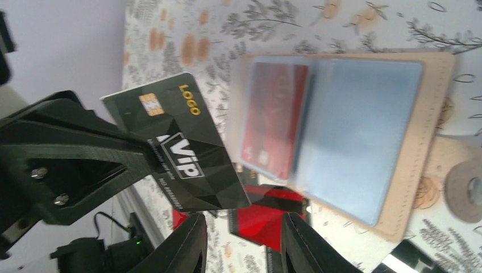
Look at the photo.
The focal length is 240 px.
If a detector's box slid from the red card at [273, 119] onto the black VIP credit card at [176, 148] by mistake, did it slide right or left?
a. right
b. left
b
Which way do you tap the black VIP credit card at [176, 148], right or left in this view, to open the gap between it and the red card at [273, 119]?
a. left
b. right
a
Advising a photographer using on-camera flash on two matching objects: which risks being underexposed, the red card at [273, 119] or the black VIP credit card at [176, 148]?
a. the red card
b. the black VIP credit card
a
